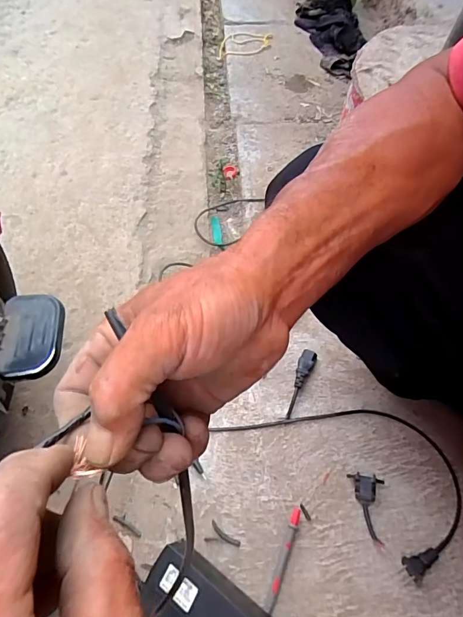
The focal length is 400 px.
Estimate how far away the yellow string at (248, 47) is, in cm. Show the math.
Opposite edges: (220, 46), (272, 40)
Actual size ≈ 18.1 cm
Size in pixels = sqrt((272 - 220)^2 + (46 - 40)^2) = 52 px
Depth = focal length * actual size / size in pixels = 400 * 18.1 / 52 = 139.2 cm
